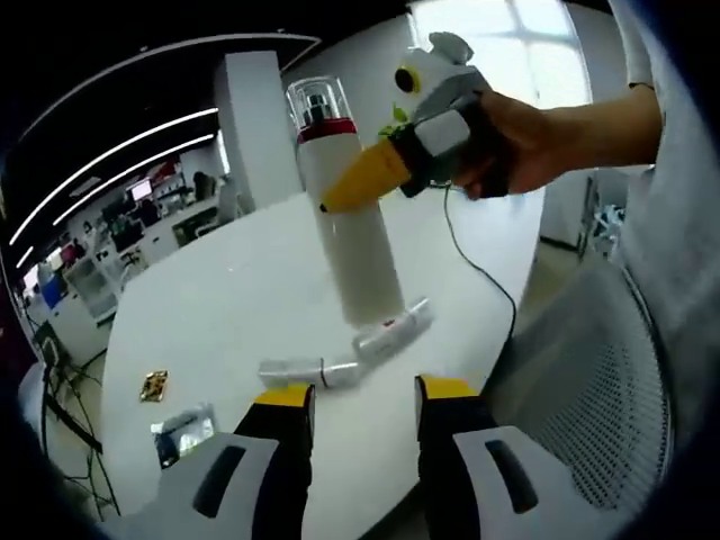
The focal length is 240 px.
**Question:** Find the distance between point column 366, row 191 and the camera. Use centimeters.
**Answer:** 11.8 cm.

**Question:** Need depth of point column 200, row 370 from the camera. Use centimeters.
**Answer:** That's 27.7 cm.

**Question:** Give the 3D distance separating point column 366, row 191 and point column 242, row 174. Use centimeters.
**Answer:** About 298.2 cm.

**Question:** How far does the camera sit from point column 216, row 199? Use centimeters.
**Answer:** It's roughly 246.9 cm from the lens.

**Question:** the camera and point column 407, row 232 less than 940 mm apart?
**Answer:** Yes

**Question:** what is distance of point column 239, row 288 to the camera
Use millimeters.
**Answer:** Looks like 468 mm.

